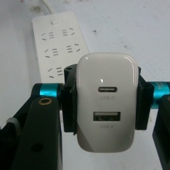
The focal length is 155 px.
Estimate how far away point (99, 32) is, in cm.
33.2
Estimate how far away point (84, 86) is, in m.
0.09
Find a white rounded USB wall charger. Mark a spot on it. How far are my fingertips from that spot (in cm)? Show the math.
Where the fingertips would meet: at (100, 93), depth ≈ 11.2 cm
White rounded USB wall charger: at (105, 101), depth ≈ 9.1 cm
Ahead = object depth - fingertip depth = 9.1 - 11.2 = -2.1 cm
Right of the fingertips ≈ 0.2 cm
Down from the fingertips ≈ 0.3 cm
Distance = √(ahead² + right² + down²) = √((-2.1)² + 0.2² + 0.3²) = 2.1 cm
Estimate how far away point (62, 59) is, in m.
0.26
